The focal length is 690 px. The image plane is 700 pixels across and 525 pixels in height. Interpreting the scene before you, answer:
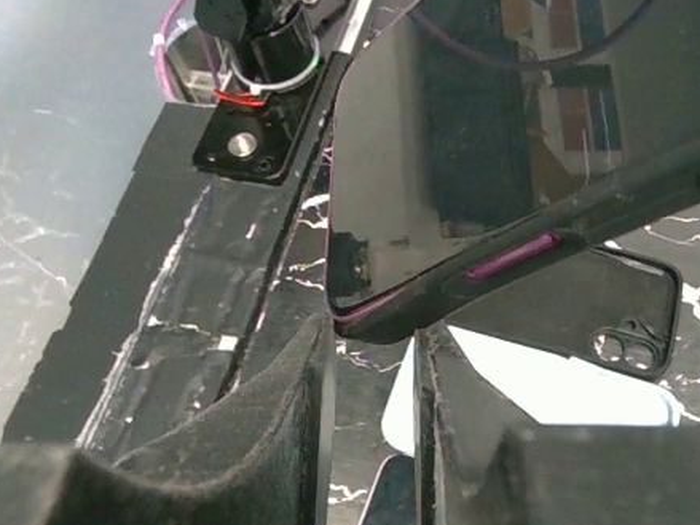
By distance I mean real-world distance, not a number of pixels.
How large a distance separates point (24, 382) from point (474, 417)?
416 mm

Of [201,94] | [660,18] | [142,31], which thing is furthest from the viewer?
[142,31]

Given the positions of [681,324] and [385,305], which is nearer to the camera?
[385,305]

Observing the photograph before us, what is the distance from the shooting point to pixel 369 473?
1.240ft

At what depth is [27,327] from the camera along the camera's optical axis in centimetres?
45.9

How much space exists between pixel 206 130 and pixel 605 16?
44.0 centimetres

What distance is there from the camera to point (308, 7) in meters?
0.552

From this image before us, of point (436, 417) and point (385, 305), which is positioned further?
point (385, 305)

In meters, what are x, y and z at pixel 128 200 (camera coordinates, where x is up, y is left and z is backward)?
(0.043, 0.153, -0.495)

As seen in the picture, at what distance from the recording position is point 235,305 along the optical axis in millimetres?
443

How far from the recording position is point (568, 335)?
391mm

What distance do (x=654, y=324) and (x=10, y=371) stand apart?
39.1 cm

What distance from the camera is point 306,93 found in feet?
1.669

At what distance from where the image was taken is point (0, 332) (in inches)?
18.14

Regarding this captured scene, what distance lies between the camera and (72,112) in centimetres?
54.6

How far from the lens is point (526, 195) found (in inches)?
3.93

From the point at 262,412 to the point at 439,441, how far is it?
0.025 m

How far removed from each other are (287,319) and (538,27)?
33.8 cm

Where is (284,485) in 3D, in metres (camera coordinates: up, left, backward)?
(-0.025, 0.007, -0.079)

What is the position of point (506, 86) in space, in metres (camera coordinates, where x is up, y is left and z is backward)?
(0.028, -0.025, -0.109)

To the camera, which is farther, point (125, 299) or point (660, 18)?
point (125, 299)

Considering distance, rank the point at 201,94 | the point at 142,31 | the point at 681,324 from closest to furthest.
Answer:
the point at 681,324 < the point at 201,94 < the point at 142,31
